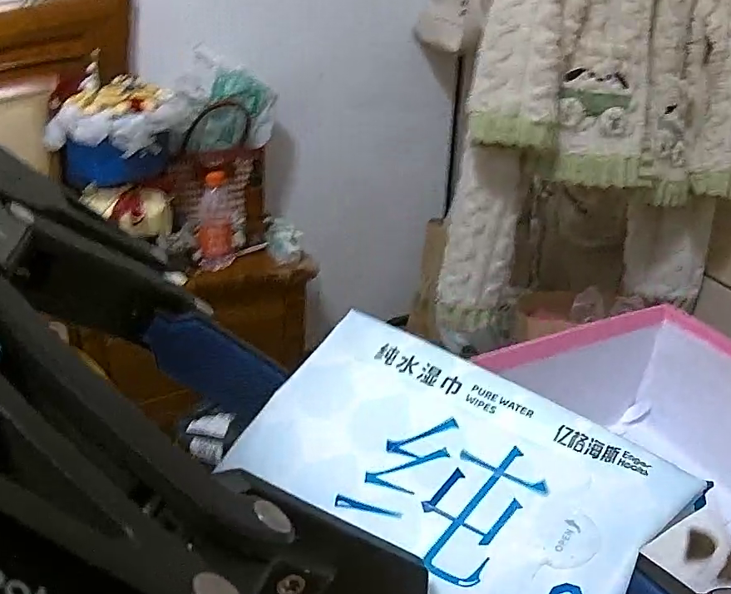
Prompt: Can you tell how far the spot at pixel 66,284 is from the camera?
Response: About 5.4 in

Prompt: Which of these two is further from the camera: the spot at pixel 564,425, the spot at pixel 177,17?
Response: The spot at pixel 177,17

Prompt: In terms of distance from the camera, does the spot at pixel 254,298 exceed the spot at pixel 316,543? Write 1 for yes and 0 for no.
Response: 1

